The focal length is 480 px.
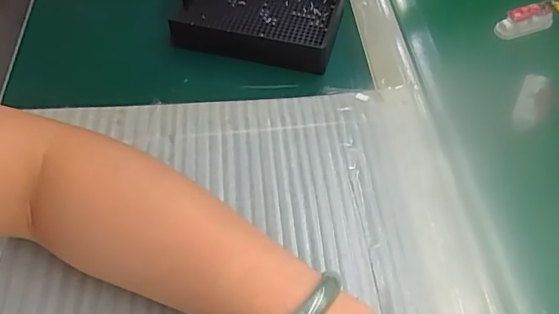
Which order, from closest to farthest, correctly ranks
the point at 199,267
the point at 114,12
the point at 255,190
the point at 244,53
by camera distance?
the point at 199,267 < the point at 255,190 < the point at 244,53 < the point at 114,12

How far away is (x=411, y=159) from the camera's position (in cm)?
34.7

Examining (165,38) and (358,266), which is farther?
(165,38)

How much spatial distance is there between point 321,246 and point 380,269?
4.1cm

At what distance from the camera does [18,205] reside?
10.58 inches

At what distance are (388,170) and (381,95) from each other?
80 mm

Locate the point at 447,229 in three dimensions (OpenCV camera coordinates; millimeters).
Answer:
(114, 49, 314)

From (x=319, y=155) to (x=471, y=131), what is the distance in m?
0.297

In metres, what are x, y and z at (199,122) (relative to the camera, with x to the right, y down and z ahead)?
(-0.061, -0.027, 0.381)

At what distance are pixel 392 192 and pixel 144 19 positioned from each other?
1.111 ft

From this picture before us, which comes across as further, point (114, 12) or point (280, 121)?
point (114, 12)

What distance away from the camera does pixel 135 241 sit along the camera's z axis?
0.261 m

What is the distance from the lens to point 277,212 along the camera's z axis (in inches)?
13.18

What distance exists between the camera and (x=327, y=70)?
41.3 cm

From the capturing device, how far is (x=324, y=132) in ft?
1.227

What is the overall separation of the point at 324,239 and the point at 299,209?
0.092 ft

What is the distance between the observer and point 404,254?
30.6 centimetres

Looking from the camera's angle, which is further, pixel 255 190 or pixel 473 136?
pixel 473 136

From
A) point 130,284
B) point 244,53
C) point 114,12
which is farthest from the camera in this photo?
point 114,12

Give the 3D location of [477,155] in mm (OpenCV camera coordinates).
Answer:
(244, -1, 565)

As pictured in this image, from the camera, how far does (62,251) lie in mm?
295

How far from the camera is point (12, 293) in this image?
12.06 inches

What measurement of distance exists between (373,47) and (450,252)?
0.684 ft
